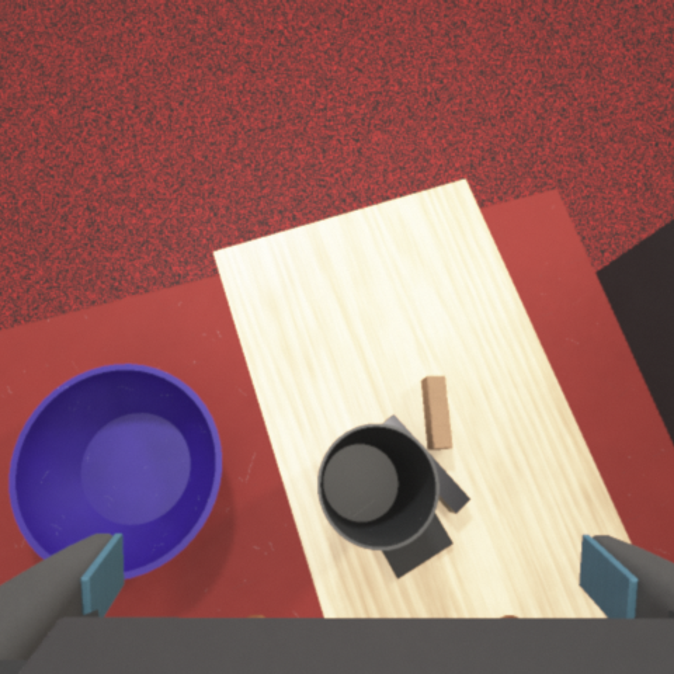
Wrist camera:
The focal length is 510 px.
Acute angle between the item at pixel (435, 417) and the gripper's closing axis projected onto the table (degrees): 87 deg
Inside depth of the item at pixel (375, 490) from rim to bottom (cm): 10 cm
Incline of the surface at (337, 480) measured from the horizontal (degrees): 0 deg
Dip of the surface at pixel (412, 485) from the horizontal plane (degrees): 86 deg
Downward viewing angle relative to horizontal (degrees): 75 deg
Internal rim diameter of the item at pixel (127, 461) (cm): 14 cm
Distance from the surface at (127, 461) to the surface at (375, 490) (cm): 20 cm
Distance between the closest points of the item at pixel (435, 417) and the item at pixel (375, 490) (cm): 3 cm
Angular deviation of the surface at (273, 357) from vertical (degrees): 90 deg
